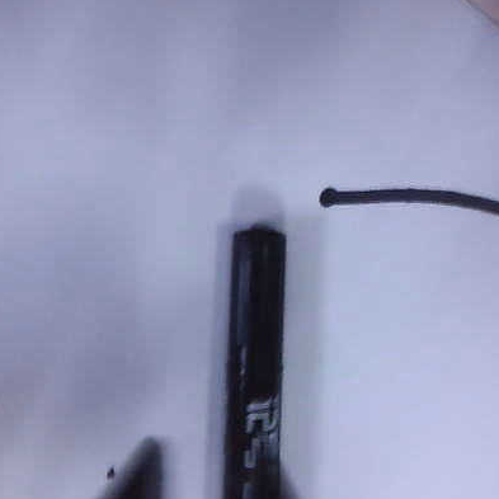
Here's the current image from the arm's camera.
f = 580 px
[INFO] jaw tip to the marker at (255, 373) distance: 6.2cm.
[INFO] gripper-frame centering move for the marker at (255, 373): 0.5cm to the right, 3.6cm down.
